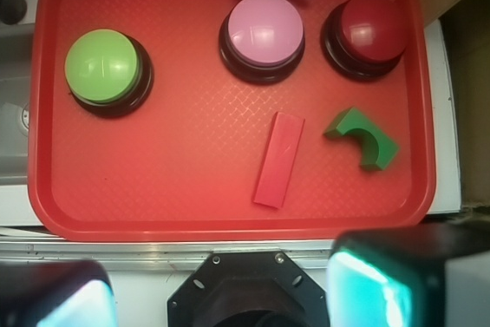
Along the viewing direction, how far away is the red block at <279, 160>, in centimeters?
~27 cm
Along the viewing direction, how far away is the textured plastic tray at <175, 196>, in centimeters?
~28 cm
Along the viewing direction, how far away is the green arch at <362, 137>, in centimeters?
~28 cm
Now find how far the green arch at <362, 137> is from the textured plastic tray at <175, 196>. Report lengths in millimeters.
~195 mm
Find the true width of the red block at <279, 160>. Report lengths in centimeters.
~3 cm
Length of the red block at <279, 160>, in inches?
~3 in
